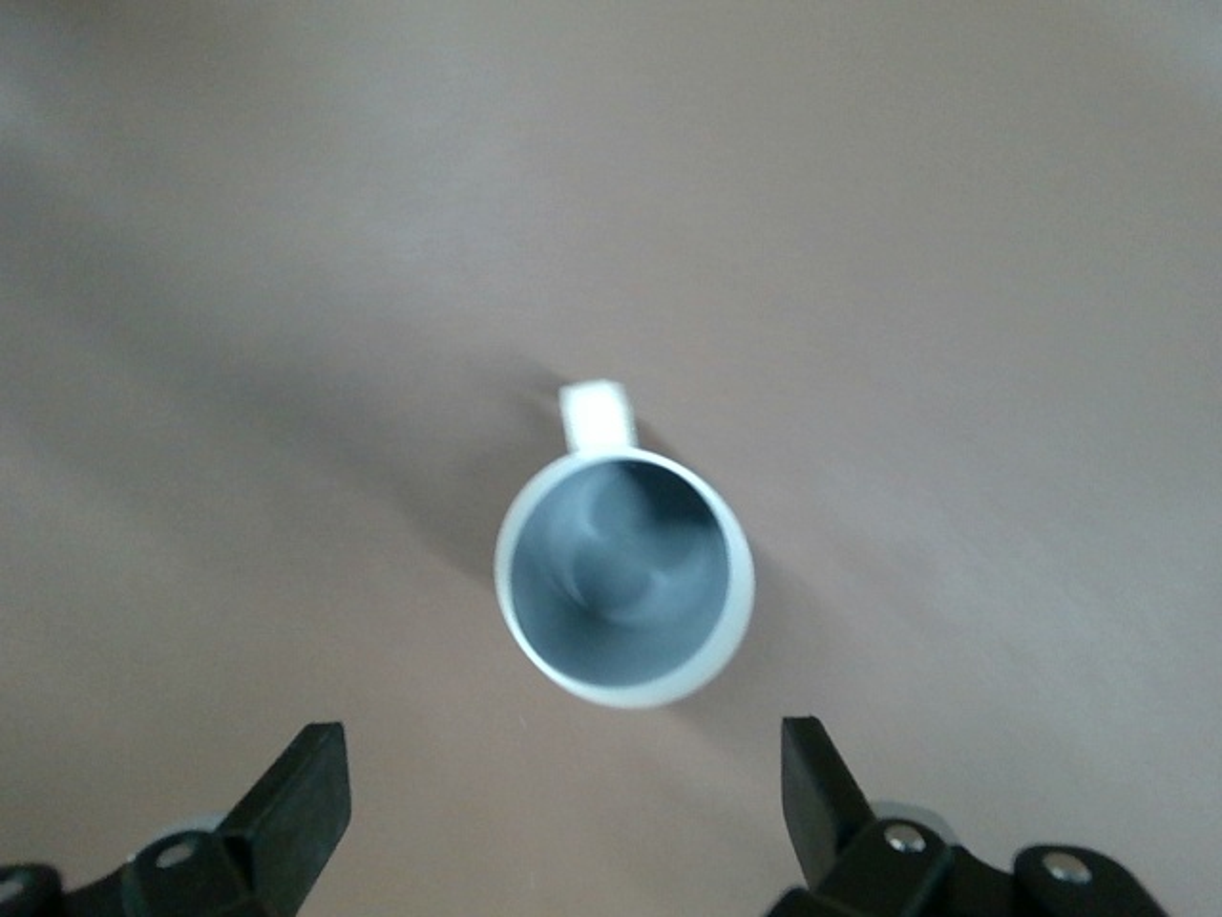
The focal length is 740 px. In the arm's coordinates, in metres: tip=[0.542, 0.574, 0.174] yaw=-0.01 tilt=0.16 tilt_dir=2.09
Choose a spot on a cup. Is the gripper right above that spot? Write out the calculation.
Cup: at (625, 574)
Where the gripper would land: (620, 604)
Error right in the picture ≈ 0.003 m
Error up in the picture ≈ 0.013 m
Picture right, in the arm's axes = (cos(yaw), sin(yaw)) = (cos(-0.01), sin(-0.01)) = (1.000, -0.010)
Picture up, in the arm's axes = (-sin(yaw), cos(yaw)) = (0.010, 1.000)
Move = error right · picture right + error up · picture up = 0.003 · (1.000, -0.010) + 0.013 · (0.010, 1.000) = (0.003, 0.013) m
Target = tip + move = (0.542, 0.574) + (0.003, 0.013) = (0.545, 0.587) m
Distance to move = √(0.003² + 0.013²) = 0.013 m
Lined up (within 0.02 m)? 0.013 < 0.02, so yes
